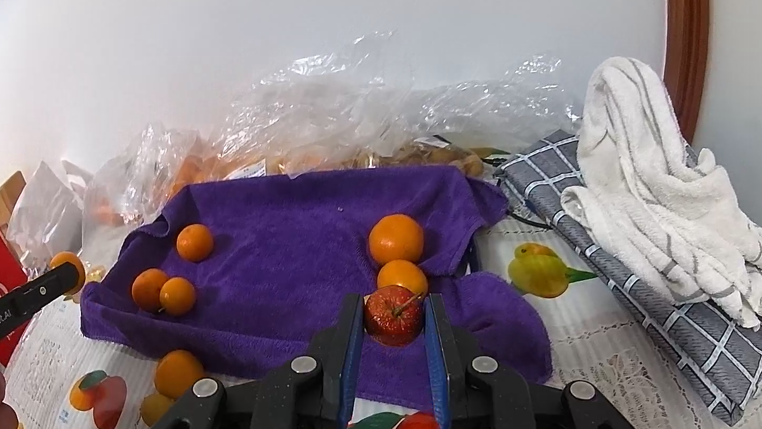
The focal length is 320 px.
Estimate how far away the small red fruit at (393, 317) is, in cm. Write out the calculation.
Physical span ≈ 2.2 cm
Endpoints: (393, 285), (393, 346)
Span in pixels = 346 - 285 = 61 px
Depth = focal length * physical span / span in pixels = 320 * 2.2 / 61 = 11.5 cm
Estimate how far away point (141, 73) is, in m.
0.359
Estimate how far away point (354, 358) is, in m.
0.085
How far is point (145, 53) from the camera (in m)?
0.340
